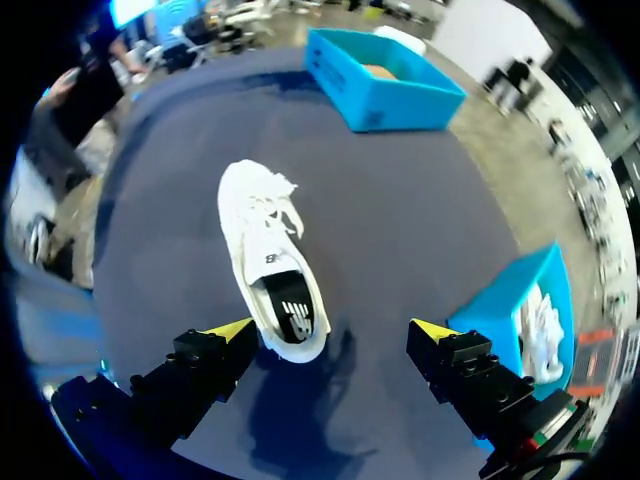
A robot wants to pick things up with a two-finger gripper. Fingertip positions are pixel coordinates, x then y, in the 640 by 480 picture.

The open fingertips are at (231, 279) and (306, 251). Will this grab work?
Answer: Yes

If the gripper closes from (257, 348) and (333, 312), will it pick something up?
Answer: No

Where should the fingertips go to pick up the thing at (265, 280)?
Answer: [[228, 272], [298, 239]]

